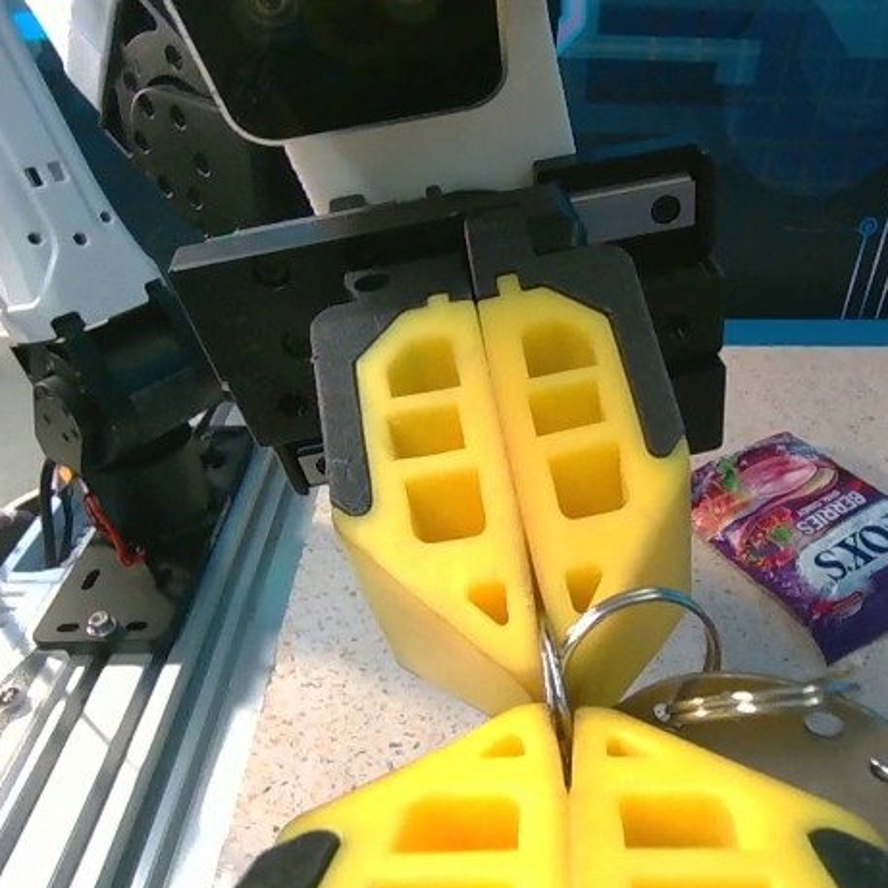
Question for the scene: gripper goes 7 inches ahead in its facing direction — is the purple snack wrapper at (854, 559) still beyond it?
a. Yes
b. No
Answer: a.
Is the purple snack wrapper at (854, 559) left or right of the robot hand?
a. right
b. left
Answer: a.
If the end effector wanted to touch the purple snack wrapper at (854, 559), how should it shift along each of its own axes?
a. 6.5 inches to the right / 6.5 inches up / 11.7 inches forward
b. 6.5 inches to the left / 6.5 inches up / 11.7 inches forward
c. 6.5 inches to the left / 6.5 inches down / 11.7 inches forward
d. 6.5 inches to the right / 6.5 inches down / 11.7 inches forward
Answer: d.
